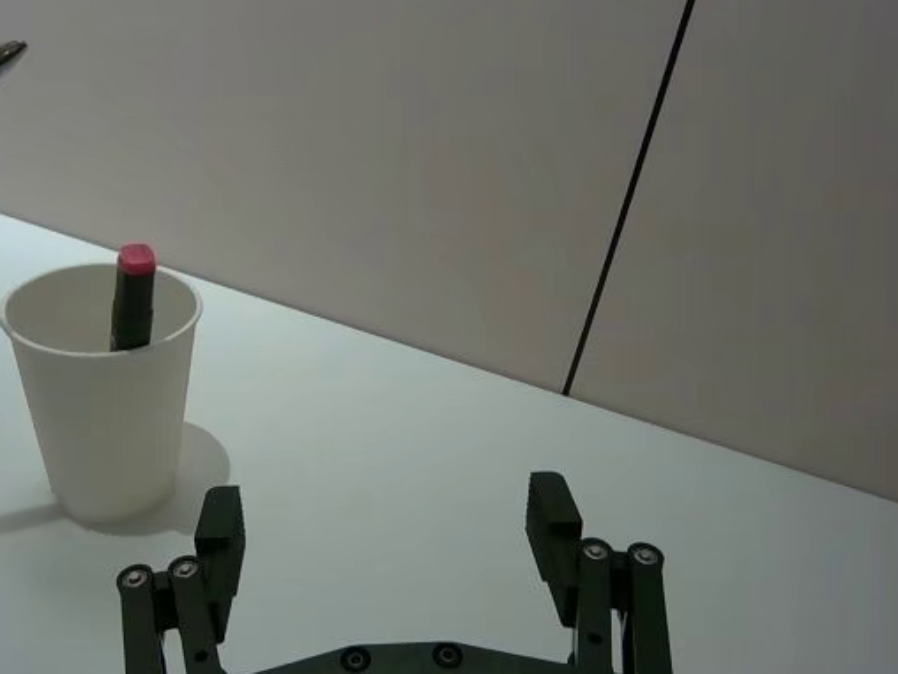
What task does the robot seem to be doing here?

Putting a marker in a cup, or taking it out

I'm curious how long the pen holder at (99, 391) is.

5.0 inches

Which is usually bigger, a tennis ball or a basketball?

A basketball

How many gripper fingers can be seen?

Two

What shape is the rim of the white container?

Round

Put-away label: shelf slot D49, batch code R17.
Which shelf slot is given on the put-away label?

D49

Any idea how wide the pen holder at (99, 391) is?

2.9 inches

